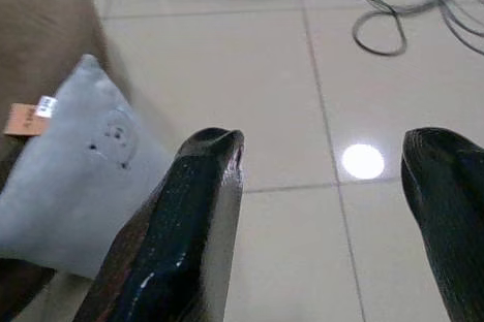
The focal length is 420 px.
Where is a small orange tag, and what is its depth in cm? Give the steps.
Pixel: (27, 118)
Edge pixels: (9, 118), (47, 122)
Size in the image = sqrt((47 - 9)^2 + (122 - 118)^2) = 38 px
Physical size ≈ 4.9 cm
Distance = focal length * physical size / size in the image = 420 * 4.9 / 38 = 54.2 cm
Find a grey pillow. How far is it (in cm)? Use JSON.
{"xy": [78, 179], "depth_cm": 52.7}
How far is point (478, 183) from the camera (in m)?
0.069
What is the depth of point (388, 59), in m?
1.084
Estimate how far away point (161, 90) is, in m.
1.005
